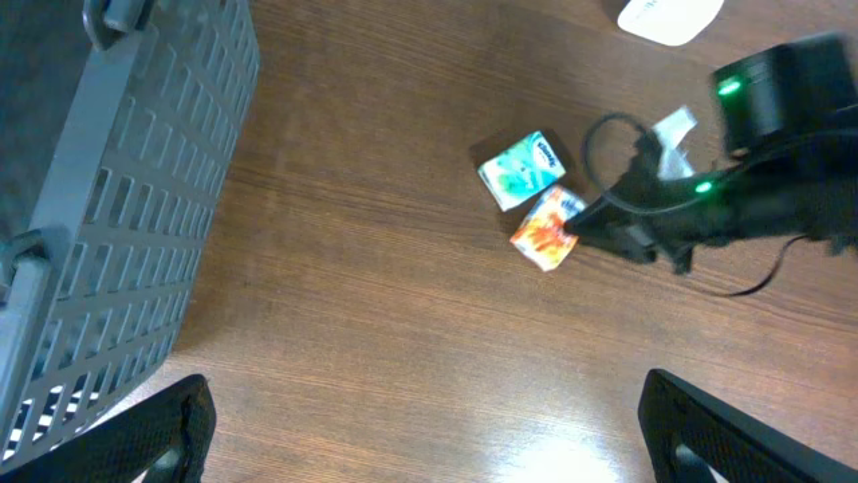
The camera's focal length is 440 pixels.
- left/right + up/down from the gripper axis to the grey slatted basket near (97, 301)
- 7.2 inches to the left; 2.4 inches down
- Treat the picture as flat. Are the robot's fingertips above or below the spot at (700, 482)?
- above
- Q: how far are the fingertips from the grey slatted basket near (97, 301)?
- 9.1 inches
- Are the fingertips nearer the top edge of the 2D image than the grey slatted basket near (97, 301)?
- no
